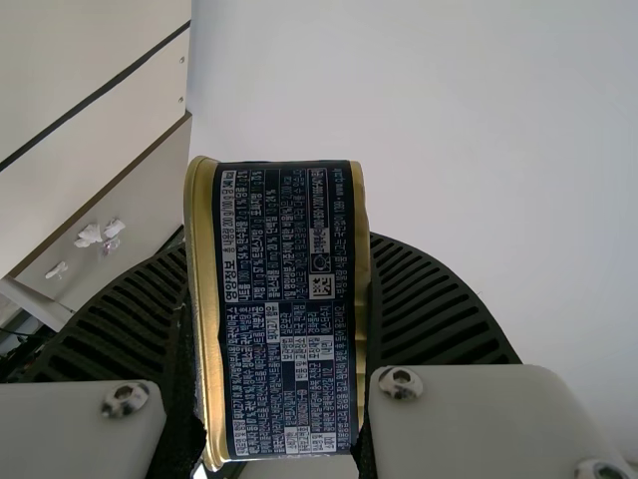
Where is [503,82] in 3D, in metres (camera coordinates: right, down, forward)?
(0.261, -0.213, 0.545)

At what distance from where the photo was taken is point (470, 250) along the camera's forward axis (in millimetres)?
802

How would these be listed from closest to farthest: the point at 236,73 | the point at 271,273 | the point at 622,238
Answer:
the point at 271,273 < the point at 622,238 < the point at 236,73

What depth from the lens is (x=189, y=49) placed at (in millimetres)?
760

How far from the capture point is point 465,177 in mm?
692

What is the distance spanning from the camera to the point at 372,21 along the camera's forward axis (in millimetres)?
570

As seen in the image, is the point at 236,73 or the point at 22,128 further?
the point at 236,73

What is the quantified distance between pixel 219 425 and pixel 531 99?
600 mm

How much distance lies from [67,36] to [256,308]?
0.57 metres

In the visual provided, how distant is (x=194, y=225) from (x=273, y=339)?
0.04m

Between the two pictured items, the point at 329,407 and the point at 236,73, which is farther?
the point at 236,73

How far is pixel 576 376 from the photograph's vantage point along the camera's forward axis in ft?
3.16

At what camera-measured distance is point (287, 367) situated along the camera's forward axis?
107 mm

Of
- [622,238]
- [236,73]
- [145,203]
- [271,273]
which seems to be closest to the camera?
[271,273]

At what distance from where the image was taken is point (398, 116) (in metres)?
0.67

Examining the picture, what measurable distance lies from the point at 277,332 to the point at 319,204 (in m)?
0.04

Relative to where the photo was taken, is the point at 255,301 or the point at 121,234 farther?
the point at 121,234

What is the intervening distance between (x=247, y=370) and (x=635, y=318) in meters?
0.90

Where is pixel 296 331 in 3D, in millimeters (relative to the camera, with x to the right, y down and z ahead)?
(-6, 27, 106)

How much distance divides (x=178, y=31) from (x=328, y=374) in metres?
0.75

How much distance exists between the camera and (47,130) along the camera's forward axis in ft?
1.94

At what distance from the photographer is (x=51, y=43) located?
0.49m

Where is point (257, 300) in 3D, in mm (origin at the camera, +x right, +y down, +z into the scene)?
(-16, 18, 105)
